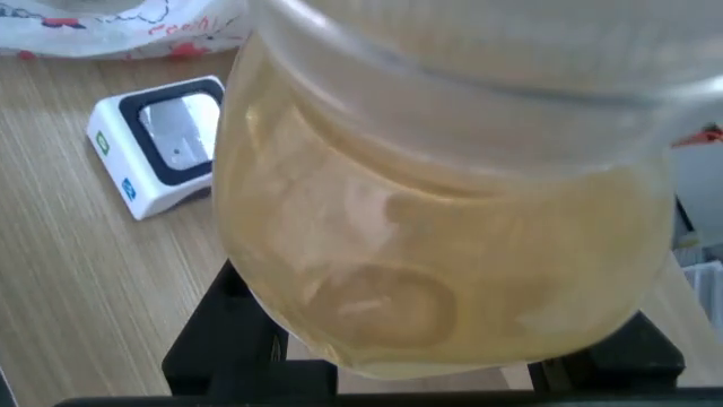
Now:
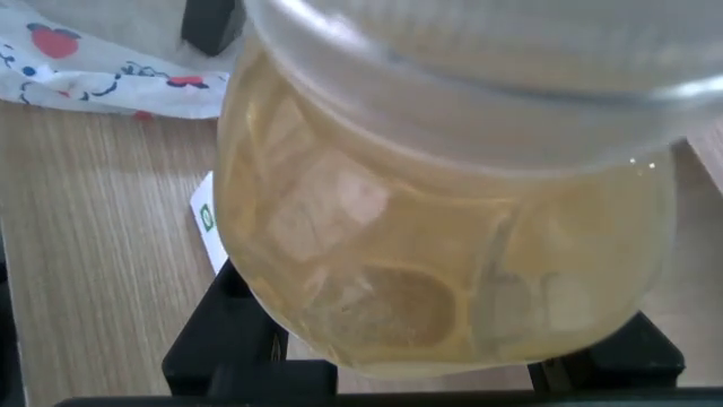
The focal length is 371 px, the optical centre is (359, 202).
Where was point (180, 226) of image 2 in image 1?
[79, 153]
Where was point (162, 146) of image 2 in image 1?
[50, 84]
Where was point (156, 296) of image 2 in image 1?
[66, 209]
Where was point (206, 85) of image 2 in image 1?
[82, 26]
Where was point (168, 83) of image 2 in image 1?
[43, 23]
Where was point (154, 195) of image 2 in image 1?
[49, 127]
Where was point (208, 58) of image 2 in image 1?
[85, 0]
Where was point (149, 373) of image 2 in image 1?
[69, 266]
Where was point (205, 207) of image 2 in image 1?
[99, 133]
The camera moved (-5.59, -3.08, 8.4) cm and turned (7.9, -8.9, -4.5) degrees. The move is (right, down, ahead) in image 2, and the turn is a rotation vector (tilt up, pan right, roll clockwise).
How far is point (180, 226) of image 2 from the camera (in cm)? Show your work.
Same point in image 1: (79, 153)
Lens distortion: small
Without the rotation = (79, 153) rotated by (-7.9, 8.9, 4.5) degrees = (165, 189)
Parallax in y = 189 - 226 = -37 px
Pixels from centre = 189 - 202 = -13 px
Depth = (focal length * move down - pixels from centre * move ahead) / parallax = (371 * (-3.08) - (-13) * 8.4) / (-37) = (-1142.68 - (-109.2)) / (-37) = -1033.48 / (-37) = 27.9 cm
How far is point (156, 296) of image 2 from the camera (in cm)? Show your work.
Same point in image 1: (66, 209)
Lens distortion: small
Without the rotation = (66, 209) rotated by (-7.9, 8.9, 4.5) degrees = (147, 238)
Parallax in y = 238 - 296 = -58 px
Pixels from centre = 238 - 202 = 36 px
Depth = (focal length * move down - pixels from centre * move ahead) / parallax = (371 * (-3.08) - 36 * 8.4) / (-58) = (-1142.68 - 302.4) / (-58) = -1445.08 / (-58) = 24.9 cm
